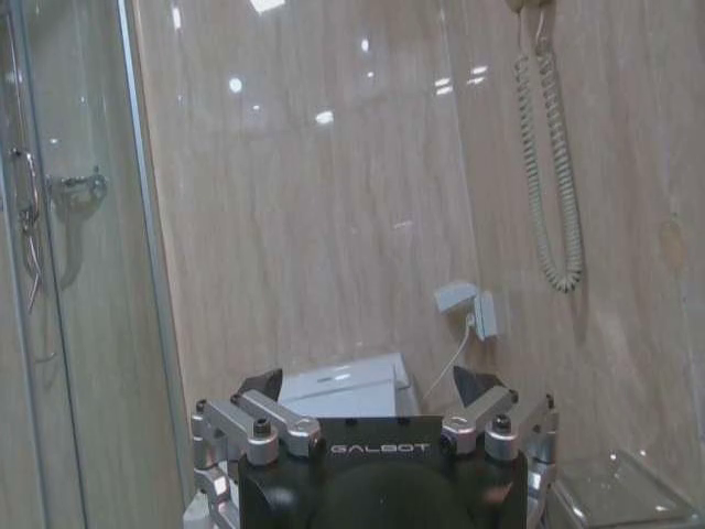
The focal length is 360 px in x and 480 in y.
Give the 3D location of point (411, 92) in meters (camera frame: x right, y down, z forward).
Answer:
(0.145, -0.353, 0.956)

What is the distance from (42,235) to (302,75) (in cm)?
69.5

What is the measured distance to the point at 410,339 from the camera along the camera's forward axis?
37.64 inches

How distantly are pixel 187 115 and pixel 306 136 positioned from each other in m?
0.34

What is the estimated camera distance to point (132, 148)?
95.6 centimetres

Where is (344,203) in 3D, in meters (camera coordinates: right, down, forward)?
(-0.035, -0.132, 0.970)

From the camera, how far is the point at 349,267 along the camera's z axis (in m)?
0.97

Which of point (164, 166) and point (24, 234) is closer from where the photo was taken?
point (24, 234)

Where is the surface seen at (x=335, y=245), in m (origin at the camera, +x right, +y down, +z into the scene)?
(-0.059, -0.047, 0.972)

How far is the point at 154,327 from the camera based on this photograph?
3.139 feet

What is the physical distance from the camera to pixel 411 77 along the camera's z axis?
957mm

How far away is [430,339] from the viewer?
0.95 metres

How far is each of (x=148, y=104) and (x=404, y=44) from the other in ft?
2.36

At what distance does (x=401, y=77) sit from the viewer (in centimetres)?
95.9

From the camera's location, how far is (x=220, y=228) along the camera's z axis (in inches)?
38.95

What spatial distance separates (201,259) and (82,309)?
0.925ft

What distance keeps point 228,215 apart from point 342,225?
31.6 centimetres

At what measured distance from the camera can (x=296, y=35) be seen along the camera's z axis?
97.6 centimetres

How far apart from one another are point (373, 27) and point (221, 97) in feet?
1.45
